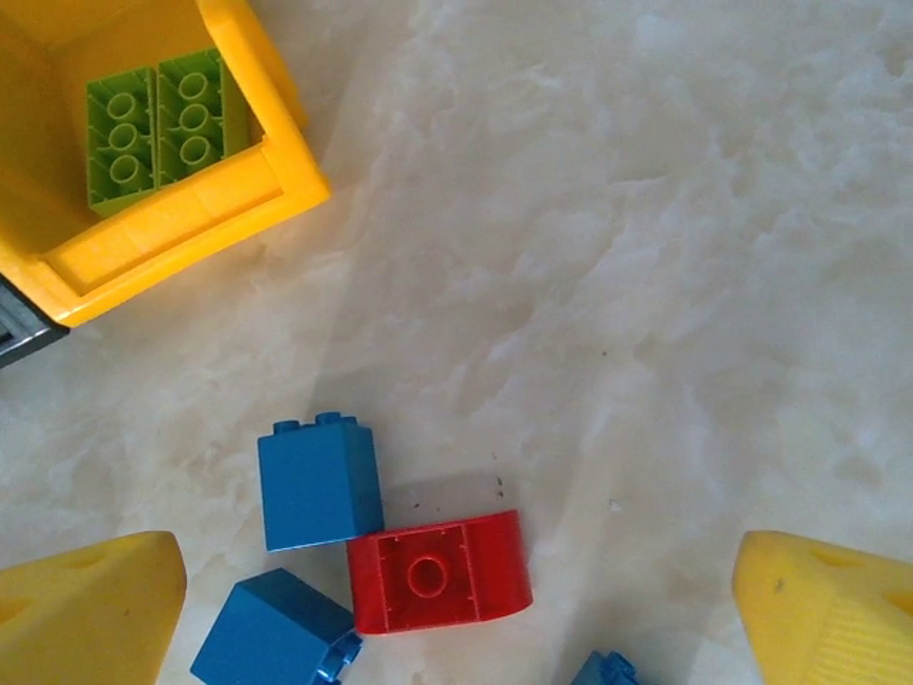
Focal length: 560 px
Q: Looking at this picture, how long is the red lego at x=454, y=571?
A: 59mm
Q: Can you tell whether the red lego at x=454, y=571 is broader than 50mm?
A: nope
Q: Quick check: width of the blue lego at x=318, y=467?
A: 41mm
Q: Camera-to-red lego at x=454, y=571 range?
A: 184mm
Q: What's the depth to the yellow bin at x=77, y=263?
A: 209mm
